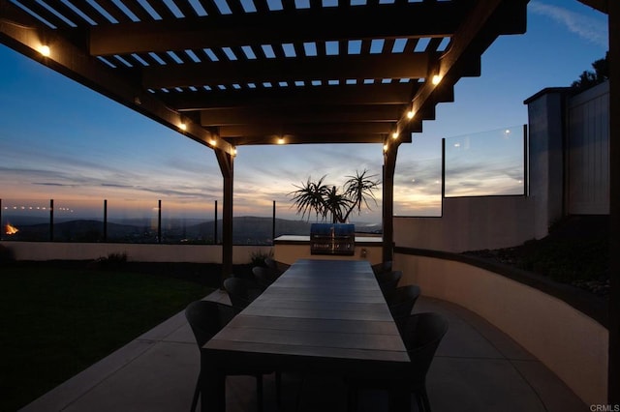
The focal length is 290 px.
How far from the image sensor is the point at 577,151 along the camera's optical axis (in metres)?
4.20

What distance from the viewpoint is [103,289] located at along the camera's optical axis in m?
5.41

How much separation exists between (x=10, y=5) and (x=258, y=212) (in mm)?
6490

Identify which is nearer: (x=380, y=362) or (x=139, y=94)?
(x=380, y=362)

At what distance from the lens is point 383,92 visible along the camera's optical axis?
3516mm

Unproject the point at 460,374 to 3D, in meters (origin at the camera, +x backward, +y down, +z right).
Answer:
(-2.50, 1.46, 1.31)

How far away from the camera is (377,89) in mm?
3518

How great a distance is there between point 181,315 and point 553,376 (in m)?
4.11

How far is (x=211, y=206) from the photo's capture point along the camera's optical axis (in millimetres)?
8203

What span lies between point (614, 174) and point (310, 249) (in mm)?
4735

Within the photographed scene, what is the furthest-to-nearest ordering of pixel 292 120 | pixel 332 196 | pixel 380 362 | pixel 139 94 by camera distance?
1. pixel 332 196
2. pixel 292 120
3. pixel 139 94
4. pixel 380 362

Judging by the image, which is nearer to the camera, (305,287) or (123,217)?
(305,287)

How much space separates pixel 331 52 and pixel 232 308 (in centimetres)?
274

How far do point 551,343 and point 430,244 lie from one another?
10.7 feet

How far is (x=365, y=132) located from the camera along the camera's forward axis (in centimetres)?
495

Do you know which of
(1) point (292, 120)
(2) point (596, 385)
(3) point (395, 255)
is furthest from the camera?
(3) point (395, 255)

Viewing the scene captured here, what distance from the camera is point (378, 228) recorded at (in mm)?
7270

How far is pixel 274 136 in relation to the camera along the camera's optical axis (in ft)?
17.6

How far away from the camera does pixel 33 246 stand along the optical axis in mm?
8305

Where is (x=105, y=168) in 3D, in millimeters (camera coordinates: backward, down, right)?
(-9836, -1269, -6974)

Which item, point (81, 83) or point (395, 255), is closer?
point (81, 83)

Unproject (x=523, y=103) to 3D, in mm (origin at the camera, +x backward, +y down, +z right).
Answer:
(-4969, -1774, 3673)

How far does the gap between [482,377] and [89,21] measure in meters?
4.50
